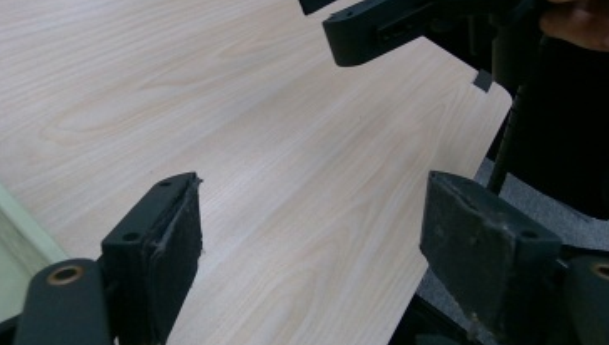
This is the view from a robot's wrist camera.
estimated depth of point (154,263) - 6.7 cm.
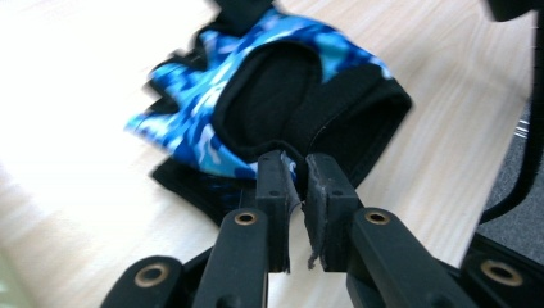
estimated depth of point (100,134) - 19.4 cm.
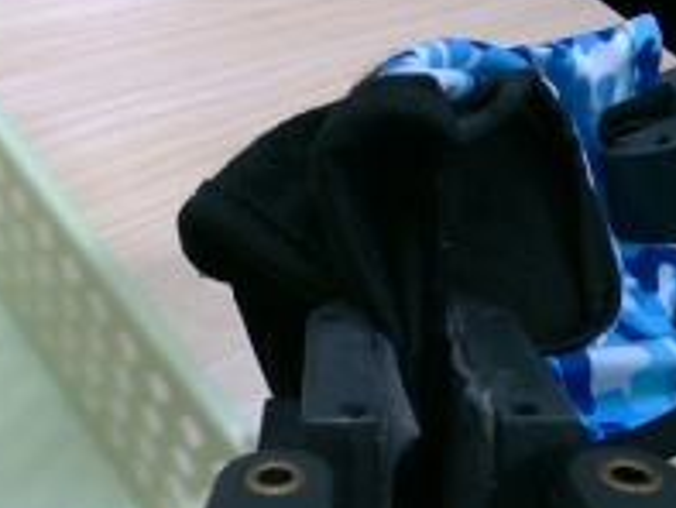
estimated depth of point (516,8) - 54.9 cm.
